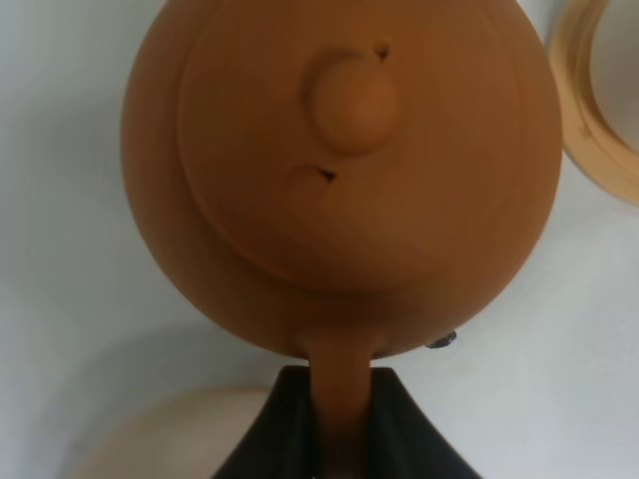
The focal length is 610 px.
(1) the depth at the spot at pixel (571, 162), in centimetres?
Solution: Approximately 17.2 cm.
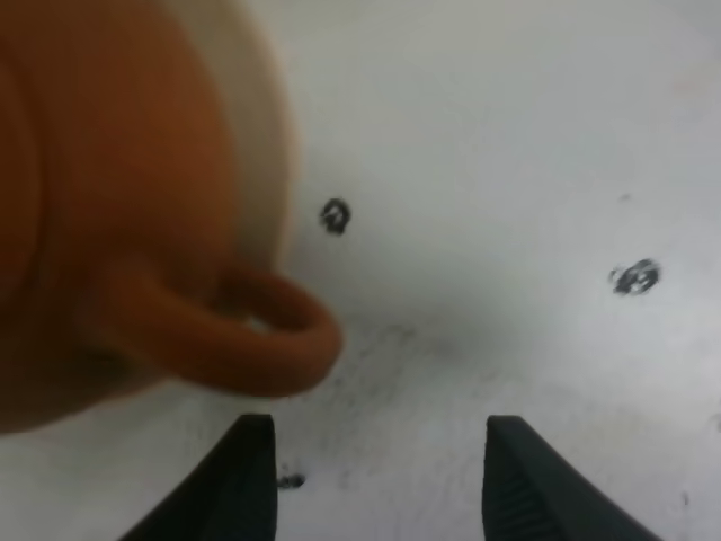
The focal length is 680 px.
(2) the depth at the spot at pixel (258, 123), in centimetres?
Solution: Approximately 14.7 cm.
